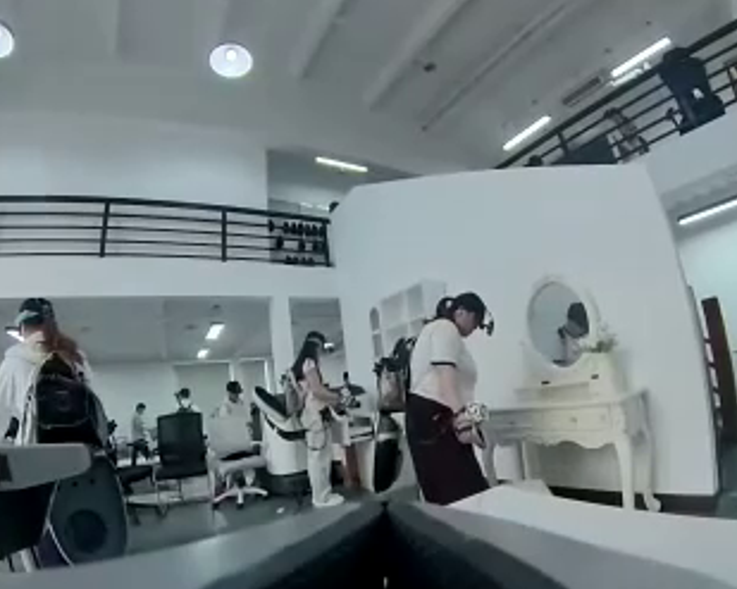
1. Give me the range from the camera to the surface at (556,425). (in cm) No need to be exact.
The depth of the surface at (556,425) is 175 centimetres.
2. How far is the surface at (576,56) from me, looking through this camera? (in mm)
Relative to the camera, the surface at (576,56) sits at a depth of 5045 millimetres.
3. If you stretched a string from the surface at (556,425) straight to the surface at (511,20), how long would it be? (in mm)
The actual distance between the surface at (556,425) and the surface at (511,20) is close to 5799 millimetres.
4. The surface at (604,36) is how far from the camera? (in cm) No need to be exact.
The camera sees the surface at (604,36) at a depth of 459 centimetres.
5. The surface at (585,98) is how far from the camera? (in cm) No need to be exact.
The surface at (585,98) has a depth from the camera of 553 centimetres.
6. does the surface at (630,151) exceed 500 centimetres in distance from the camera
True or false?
False
